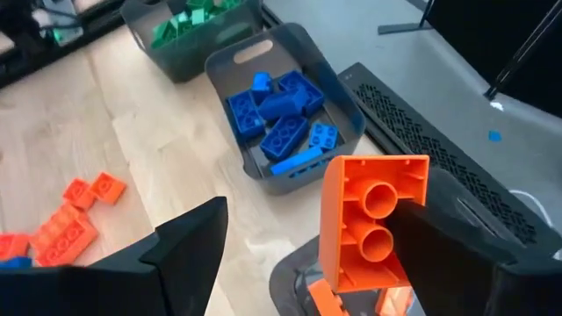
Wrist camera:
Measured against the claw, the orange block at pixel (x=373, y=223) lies right.
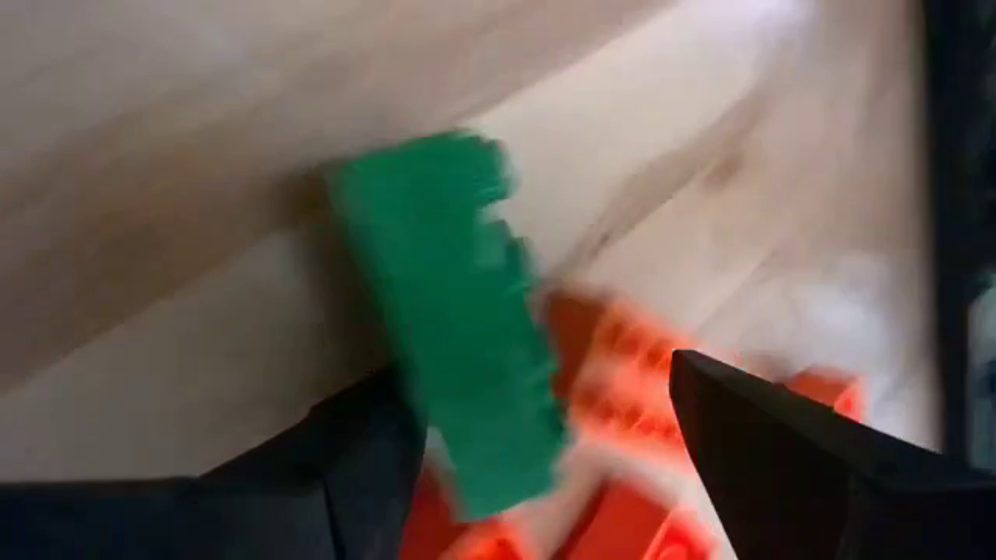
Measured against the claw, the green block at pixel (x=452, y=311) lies left.
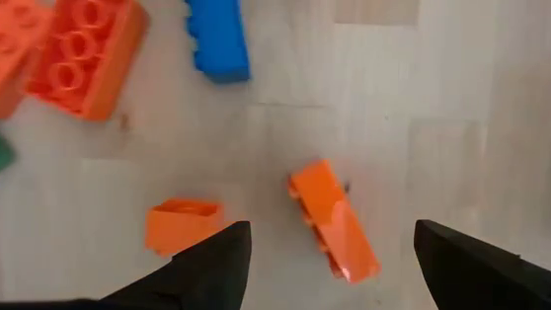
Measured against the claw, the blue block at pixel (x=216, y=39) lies left.
